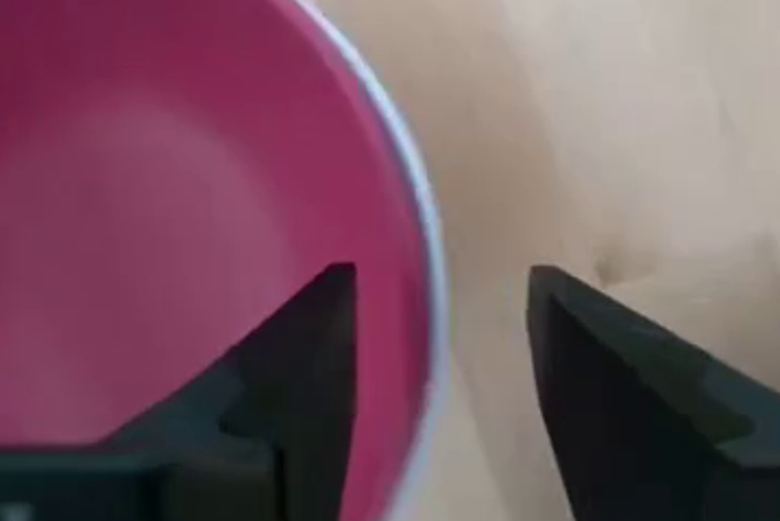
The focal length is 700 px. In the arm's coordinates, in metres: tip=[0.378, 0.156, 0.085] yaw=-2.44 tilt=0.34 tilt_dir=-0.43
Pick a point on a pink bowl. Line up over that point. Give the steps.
Pink bowl: pixel (46, 179)
Spot straight below the gripper: (475, 228)
Offset right in the image ≈ -0.102 m
Offset up in the image ≈ 0.014 m
Image right, in the arm's axes = (cos(yaw), sin(yaw)) = (cos(-2.44), sin(-2.44)) = (-0.764, -0.645)
Image up, in the arm's axes = (-sin(yaw), cos(yaw)) = (0.645, -0.764)
Move = offset right × image right + offset up × image up = -0.102 × (-0.764, -0.645) + 0.014 × (0.645, -0.764) = (0.087, 0.055) m
New position = tip + move = (0.378, 0.156) + (0.087, 0.055) = (0.465, 0.211) m
Length of the move = √(0.087² + 0.055²) = 0.103 m
Lined up before the move (within 0.02 m)? 0.103 ≥ 0.02, so no
